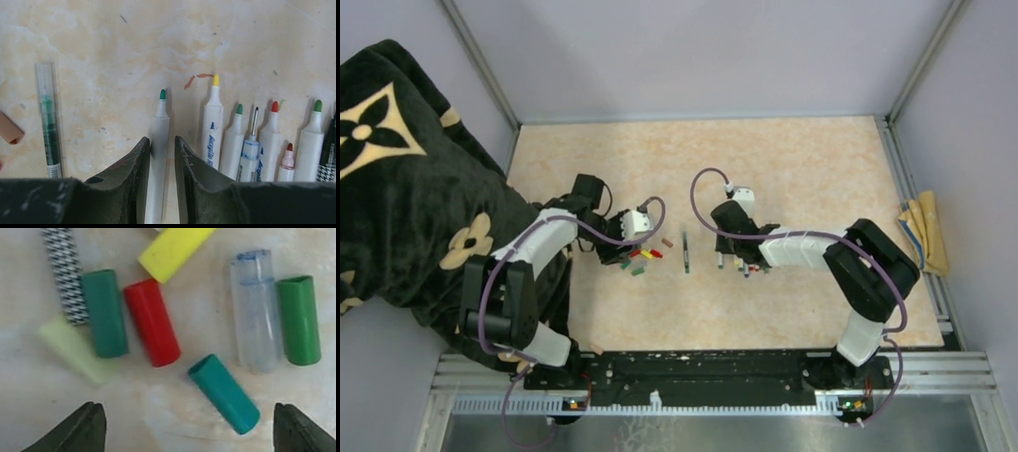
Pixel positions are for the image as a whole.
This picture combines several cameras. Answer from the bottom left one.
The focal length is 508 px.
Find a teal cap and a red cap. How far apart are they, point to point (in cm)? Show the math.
Teal cap: at (224, 392), depth ≈ 18.4 cm
Red cap: at (151, 321), depth ≈ 17.7 cm
Gap across the image ≈ 3.6 cm
Depth gap = 18.4 − 17.7 = 0.7 cm
Straight-line distance = √(gap across the image² + depth gap²) = √(3.6² + 0.7²) = 3.7 cm
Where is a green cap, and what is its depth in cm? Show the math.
Pixel: (299, 320)
Edges: (294, 277), (303, 366)
Size in the image = √((303 − 294)² + (366 − 277)²) = 89 px
Real size ≈ 3.1 cm
Distance from the camera = focal length × real size / size in the image = 508 × 3.1 / 89 = 17.7 cm
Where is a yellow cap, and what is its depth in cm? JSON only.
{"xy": [180, 239], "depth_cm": 16.7}
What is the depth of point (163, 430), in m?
0.199
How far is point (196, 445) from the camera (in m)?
0.200
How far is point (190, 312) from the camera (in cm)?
18.5
